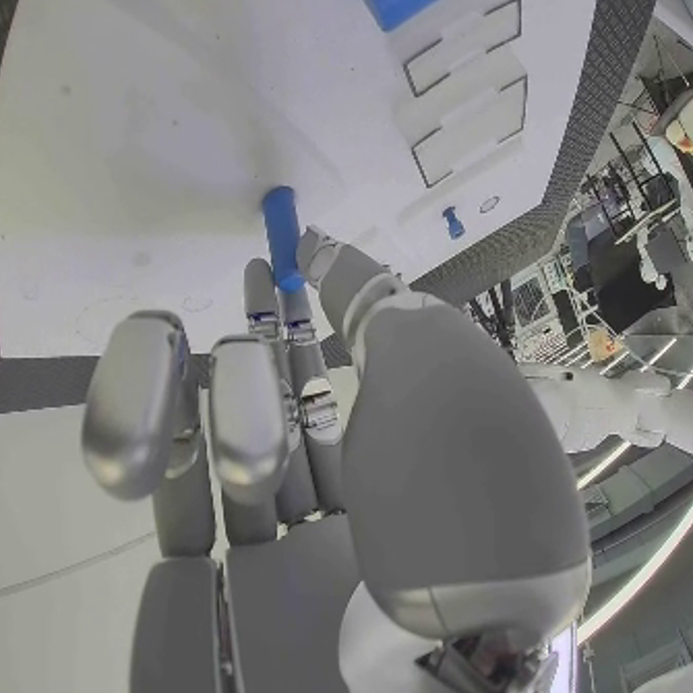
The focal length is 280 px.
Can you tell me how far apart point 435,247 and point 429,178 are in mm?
143

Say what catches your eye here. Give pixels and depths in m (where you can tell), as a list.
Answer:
- board (131, 123)
- peg (280, 236): 0.124 m

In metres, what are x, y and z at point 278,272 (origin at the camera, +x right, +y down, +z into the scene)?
(-0.032, -0.028, 0.127)

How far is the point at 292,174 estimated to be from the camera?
0.445 ft

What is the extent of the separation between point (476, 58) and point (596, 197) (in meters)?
2.419

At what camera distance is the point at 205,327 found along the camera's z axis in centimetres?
24.4

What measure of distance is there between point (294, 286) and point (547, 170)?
10.56 inches

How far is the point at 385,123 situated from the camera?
12.5 centimetres

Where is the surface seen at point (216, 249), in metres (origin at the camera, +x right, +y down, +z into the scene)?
(-0.083, -0.049, 0.162)

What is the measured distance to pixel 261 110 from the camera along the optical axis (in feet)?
0.320

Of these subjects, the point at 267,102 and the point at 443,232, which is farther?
the point at 443,232

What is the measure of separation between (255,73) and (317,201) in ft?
0.271

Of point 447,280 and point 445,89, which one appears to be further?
point 447,280

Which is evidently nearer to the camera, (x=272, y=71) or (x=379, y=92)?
(x=272, y=71)

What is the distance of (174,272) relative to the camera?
0.161 m

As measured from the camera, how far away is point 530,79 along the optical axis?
0.110 meters

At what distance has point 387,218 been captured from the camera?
20.4 centimetres

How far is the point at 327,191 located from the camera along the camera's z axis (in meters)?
0.158
